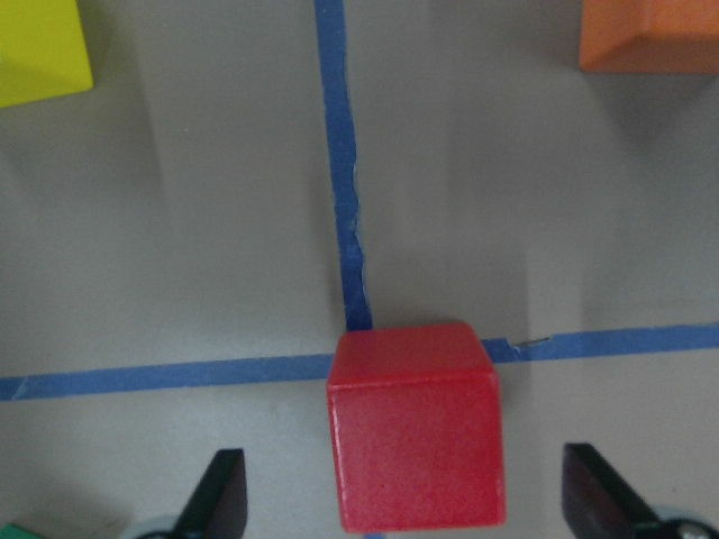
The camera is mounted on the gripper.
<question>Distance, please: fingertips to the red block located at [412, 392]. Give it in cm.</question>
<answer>About 2.5 cm</answer>
